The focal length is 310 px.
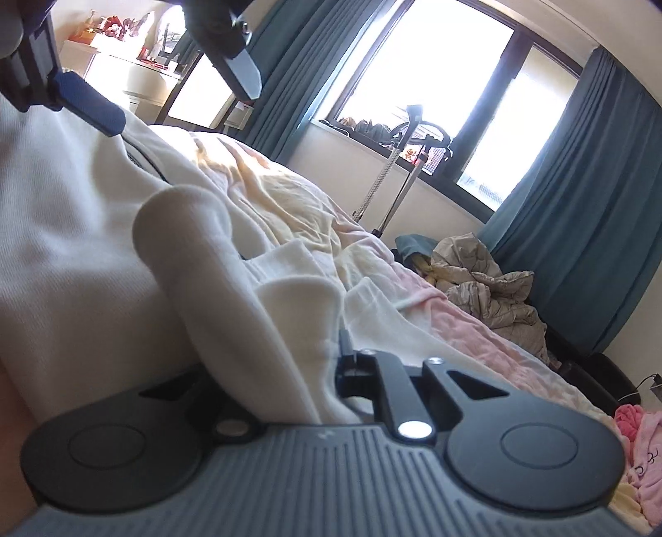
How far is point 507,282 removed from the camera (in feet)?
3.623

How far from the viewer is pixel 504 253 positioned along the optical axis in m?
1.460

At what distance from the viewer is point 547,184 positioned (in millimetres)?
1308

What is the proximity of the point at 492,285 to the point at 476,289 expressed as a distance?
0.088m

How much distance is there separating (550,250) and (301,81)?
68.31 inches

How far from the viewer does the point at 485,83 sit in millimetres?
1493

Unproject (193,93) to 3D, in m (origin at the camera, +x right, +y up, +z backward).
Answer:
(-0.551, 0.725, -1.061)

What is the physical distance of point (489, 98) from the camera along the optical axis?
1.483 m

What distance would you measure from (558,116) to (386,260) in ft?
6.113

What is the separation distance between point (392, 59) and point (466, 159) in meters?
0.831

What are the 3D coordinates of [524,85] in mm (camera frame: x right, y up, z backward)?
(1268, 1145, -1397)

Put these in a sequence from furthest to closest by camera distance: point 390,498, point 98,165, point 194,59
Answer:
point 194,59
point 98,165
point 390,498

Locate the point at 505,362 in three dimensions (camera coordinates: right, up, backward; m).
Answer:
(0.320, -0.169, -0.458)

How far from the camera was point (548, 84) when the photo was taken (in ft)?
4.367

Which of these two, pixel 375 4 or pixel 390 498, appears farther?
pixel 375 4

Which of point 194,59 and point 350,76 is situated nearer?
point 194,59

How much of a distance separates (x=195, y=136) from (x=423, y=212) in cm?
140.7

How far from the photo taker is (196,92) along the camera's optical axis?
1070 mm

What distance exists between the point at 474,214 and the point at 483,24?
1363 millimetres

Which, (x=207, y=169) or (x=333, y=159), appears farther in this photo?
(x=333, y=159)

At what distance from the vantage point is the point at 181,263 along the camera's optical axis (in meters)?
0.057

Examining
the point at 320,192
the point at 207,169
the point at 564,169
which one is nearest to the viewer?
the point at 207,169

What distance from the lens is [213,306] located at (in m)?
0.057
